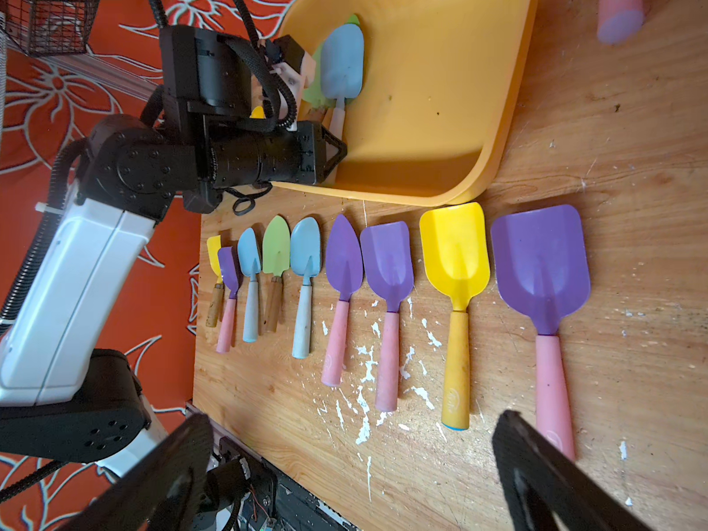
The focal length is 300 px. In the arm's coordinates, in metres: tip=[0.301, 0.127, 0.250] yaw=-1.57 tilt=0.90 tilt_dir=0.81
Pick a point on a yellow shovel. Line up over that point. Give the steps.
Yellow shovel: at (452, 229)
Spot straight below the gripper: (532, 344)
Error right in the picture ≈ -0.064 m
Error up in the picture ≈ 0.104 m
Picture right, in the arm's axes = (cos(yaw), sin(yaw)) = (cos(-1.57), sin(-1.57)) = (0.001, -1.000)
Picture up, in the arm's axes = (-sin(yaw), cos(yaw)) = (1.000, 0.001)
Move = error right * picture right + error up * picture up = -0.064 * (0.001, -1.000) + 0.104 * (1.000, 0.001) = (0.104, 0.064) m
Goal = tip + move = (0.301, 0.127) + (0.104, 0.064) = (0.405, 0.191) m
Distance to move = sqrt(0.104^2 + 0.064^2) = 0.122 m
Lined up already (within 0.02 m)? 0.122 >= 0.02, so no
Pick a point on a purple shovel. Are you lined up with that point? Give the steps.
Purple shovel: at (384, 240)
Spot straight below the gripper: (532, 344)
Error right in the picture ≈ -0.151 m
Error up in the picture ≈ 0.102 m
Picture right, in the arm's axes = (cos(yaw), sin(yaw)) = (cos(-1.57), sin(-1.57)) = (0.001, -1.000)
Picture up, in the arm's axes = (-sin(yaw), cos(yaw)) = (1.000, 0.001)
Move = error right * picture right + error up * picture up = -0.151 * (0.001, -1.000) + 0.102 * (1.000, 0.001) = (0.102, 0.151) m
Goal = tip + move = (0.301, 0.127) + (0.102, 0.151) = (0.403, 0.278) m
Distance to move = sqrt(0.102^2 + 0.151^2) = 0.182 m
Lined up (within 0.02 m)? 0.182 >= 0.02, so no
